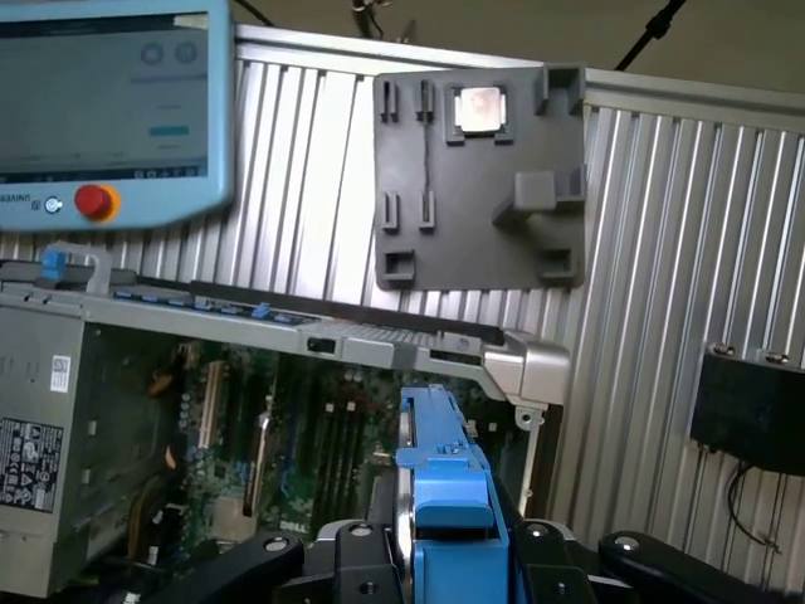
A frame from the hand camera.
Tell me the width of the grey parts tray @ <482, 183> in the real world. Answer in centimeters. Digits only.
19.9

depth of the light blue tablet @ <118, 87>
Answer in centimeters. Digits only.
48.3

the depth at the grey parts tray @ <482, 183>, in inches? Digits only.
19.3

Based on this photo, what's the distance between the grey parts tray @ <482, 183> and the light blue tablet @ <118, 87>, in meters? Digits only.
0.371

